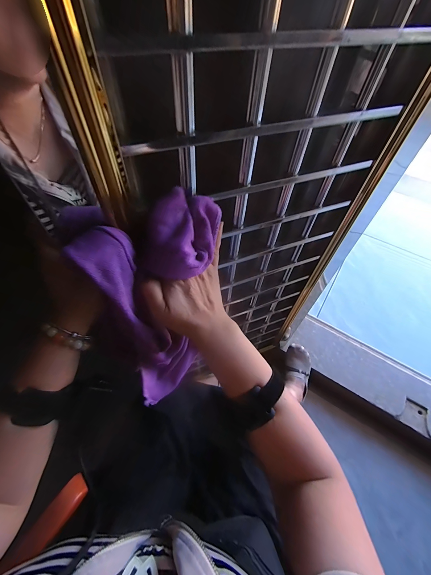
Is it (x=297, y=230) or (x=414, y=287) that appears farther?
(x=414, y=287)

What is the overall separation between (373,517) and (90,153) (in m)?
1.214

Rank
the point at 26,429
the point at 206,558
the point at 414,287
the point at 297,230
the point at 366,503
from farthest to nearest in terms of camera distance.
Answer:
the point at 414,287 → the point at 366,503 → the point at 297,230 → the point at 26,429 → the point at 206,558

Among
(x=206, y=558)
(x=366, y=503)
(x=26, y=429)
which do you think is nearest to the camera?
(x=206, y=558)

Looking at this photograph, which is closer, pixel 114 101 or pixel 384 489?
pixel 114 101

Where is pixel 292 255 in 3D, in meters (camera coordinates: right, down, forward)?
(0.145, -0.061, 0.460)

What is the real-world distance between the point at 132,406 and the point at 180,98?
0.444 metres

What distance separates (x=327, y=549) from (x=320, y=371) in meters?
0.772

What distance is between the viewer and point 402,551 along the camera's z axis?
748 millimetres

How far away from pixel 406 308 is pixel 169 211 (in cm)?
146.0

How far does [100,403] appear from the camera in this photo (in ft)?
0.998

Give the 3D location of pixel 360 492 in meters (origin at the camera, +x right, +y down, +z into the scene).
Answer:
(0.488, 0.691, 0.820)

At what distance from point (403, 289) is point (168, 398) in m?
1.364

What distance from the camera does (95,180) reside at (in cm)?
20.9

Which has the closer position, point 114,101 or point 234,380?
point 114,101

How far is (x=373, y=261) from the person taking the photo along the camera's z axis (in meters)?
1.366

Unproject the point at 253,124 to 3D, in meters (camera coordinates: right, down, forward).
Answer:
(0.036, -0.157, 0.235)

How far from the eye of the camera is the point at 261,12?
17.9 centimetres

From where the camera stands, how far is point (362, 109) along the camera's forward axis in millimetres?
270

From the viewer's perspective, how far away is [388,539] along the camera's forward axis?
763 mm

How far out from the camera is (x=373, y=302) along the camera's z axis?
1.327 metres

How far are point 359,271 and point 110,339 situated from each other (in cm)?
140.6

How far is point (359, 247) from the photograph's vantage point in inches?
56.31
